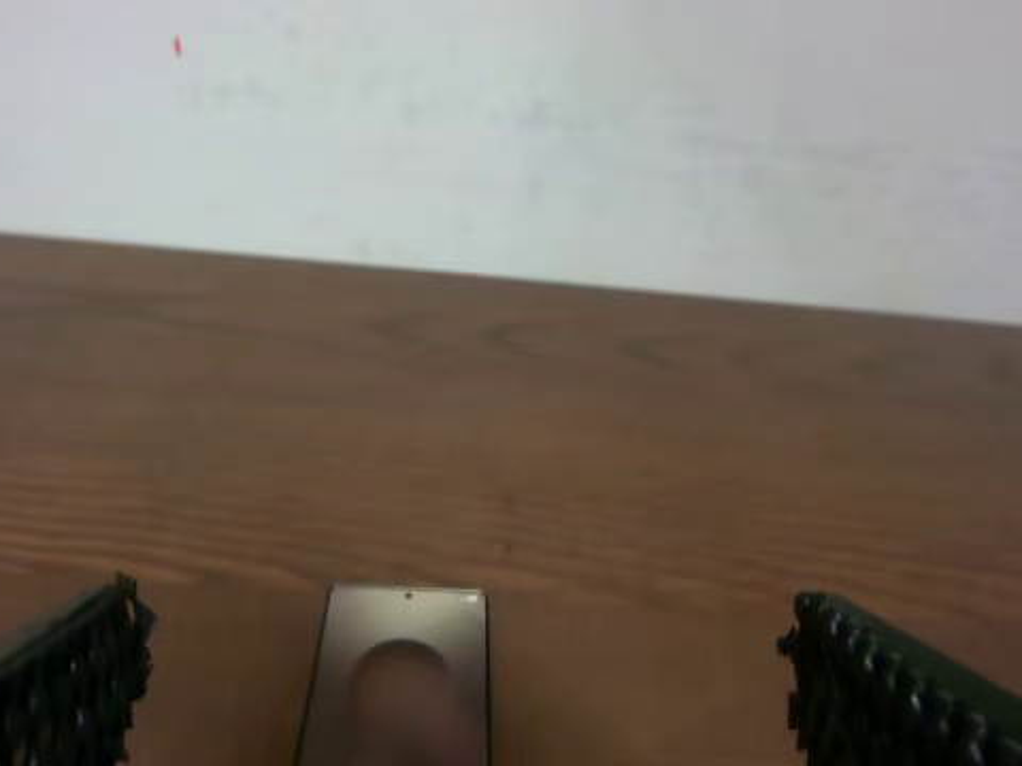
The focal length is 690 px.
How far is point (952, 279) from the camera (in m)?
0.633
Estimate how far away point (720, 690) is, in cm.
31.6
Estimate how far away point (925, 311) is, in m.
0.651
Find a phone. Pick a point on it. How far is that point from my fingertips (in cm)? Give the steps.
Where the fingertips would meet: at (474, 628), depth ≈ 9.5 cm
Phone: at (399, 694), depth ≈ 29.1 cm
Forward = object depth − fingertip depth = 29.1 − 9.5 = 19.6 cm
Right of the fingertips ≈ -3.4 cm
Down from the fingertips ≈ 9.8 cm
Total distance = √(forward² + right² + down²) = √(19.6² + (-3.4)² + 9.8²) = 22.2 cm
